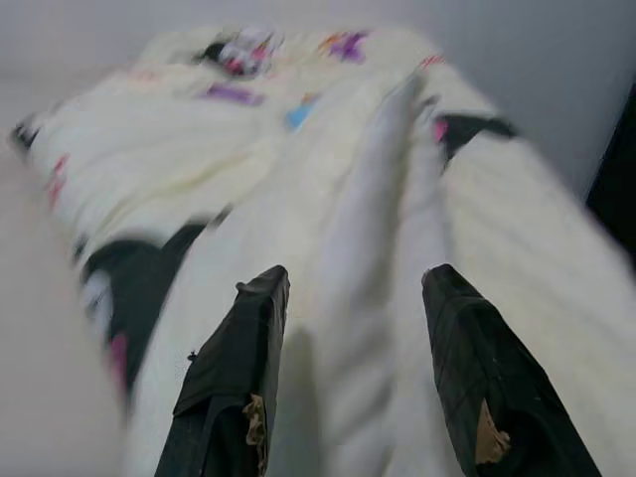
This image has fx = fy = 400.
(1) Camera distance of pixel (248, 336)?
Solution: The depth is 3.0 inches.
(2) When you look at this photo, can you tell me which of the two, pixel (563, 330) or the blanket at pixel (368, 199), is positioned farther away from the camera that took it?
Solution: Pixel (563, 330) lies farther out.
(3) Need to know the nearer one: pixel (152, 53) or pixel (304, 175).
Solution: The nearer one is pixel (304, 175).
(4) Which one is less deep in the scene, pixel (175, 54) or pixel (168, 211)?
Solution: It looks like pixel (168, 211) is nearer.
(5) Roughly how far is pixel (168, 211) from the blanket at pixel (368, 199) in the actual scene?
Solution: Roughly 5.6 inches in a straight line.
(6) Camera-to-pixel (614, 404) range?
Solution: 7.9 inches from the camera.
